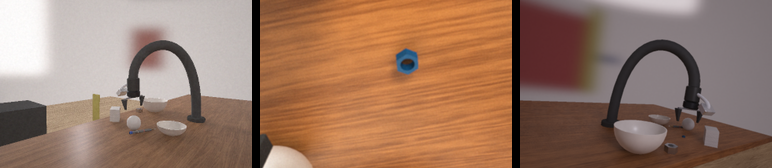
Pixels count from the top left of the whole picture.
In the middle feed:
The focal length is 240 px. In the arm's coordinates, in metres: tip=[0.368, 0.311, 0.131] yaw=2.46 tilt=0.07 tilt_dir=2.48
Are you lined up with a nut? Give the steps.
Nut: pixel (408, 66)
Going straight down, the gripper lands at: (393, 50)
Gap right in the picture ≈ 0.010 m
Gap up in the picture ≈ -0.010 m
Picture right, in the arm's axes = (cos(yaw), sin(yaw)) = (cos(2.46), sin(2.46)) = (-0.777, 0.630)
Picture up, in the arm's axes = (-sin(yaw), cos(yaw)) = (-0.630, -0.777)
Move = gap right × picture right + gap up × picture up = 0.010 × (-0.777, 0.630) + (-0.010) × (-0.630, -0.777) = (-0.001, 0.014) m
New position = tip + move = (0.368, 0.311) + (-0.001, 0.014) = (0.367, 0.325) m
Distance to move = √((-0.001)² + 0.014²) = 0.014 m
Lined up (within 0.02 m)? 0.014 < 0.02, so yes
